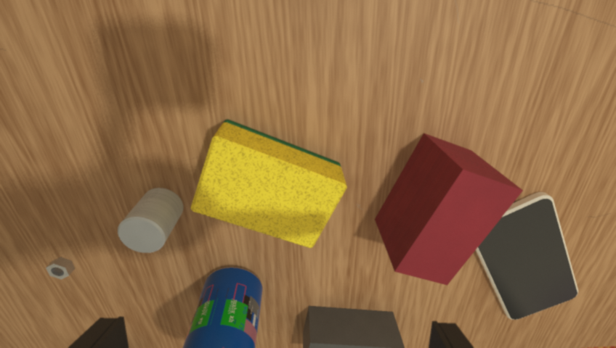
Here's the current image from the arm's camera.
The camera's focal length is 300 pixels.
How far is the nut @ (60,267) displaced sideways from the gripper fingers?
200 mm left, roughly.
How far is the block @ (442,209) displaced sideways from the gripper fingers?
90 mm right, roughly.
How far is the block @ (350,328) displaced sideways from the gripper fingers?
50 mm right, roughly.
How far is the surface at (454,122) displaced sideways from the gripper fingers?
114 mm right, roughly.
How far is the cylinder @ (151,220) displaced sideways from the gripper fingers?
94 mm left, roughly.
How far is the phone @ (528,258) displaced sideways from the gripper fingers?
206 mm right, roughly.
